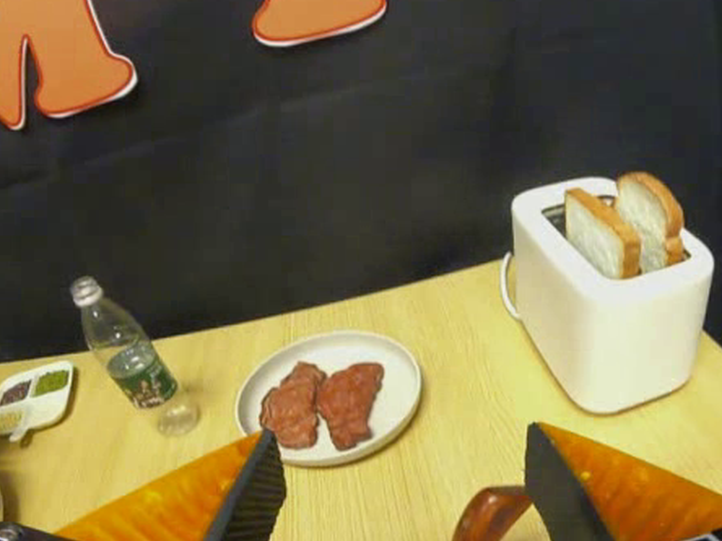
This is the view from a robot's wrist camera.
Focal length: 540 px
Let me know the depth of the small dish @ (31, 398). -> It's about 646 mm away.
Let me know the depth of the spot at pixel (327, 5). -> It's about 537 mm away.
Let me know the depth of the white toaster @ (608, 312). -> It's about 355 mm away.
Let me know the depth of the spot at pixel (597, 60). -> It's about 585 mm away.
